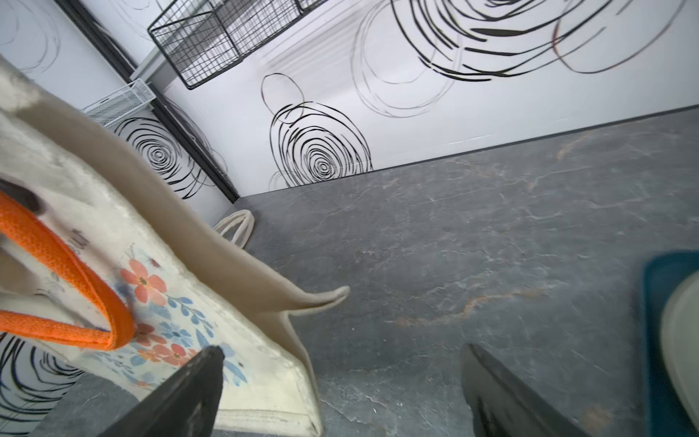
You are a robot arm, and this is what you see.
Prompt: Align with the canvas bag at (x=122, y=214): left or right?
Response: Left.

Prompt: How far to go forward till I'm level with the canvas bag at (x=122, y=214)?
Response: 2.5 inches.

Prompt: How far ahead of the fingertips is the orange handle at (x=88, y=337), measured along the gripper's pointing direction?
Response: 3.2 inches.

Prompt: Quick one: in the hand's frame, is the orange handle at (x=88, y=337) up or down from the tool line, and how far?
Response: 3.7 inches down.

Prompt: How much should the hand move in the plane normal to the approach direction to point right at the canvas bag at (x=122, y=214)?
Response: 5.1 inches left, 1.0 inches up.

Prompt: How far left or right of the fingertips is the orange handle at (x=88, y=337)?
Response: 8.8 inches left.

